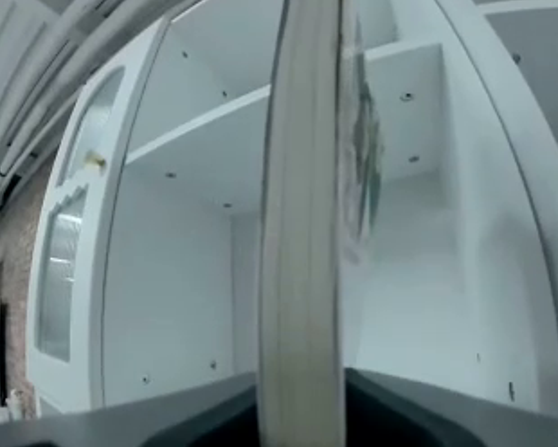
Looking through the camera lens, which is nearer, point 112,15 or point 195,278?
point 195,278

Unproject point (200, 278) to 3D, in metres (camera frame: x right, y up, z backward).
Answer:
(-0.127, -0.087, -0.428)

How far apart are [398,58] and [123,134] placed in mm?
351

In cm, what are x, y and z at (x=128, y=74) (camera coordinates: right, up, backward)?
(-25.8, 25.0, -40.7)

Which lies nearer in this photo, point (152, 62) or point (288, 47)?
point (288, 47)

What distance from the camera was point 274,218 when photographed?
6.2cm

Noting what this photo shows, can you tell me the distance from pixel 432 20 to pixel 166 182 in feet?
1.24

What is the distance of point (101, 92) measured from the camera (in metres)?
0.49

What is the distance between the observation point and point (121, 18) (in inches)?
37.18

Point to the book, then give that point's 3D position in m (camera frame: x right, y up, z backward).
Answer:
(306, 319), at (0.006, -0.021, -0.057)

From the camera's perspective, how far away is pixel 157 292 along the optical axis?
350 mm

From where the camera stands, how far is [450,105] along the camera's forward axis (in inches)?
8.07

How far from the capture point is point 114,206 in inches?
12.74

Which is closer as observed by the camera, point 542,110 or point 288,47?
point 288,47

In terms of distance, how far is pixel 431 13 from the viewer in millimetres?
185

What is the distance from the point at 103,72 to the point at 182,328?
55.2 centimetres

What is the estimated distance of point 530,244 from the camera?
11.3 centimetres

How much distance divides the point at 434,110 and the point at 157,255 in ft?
1.27
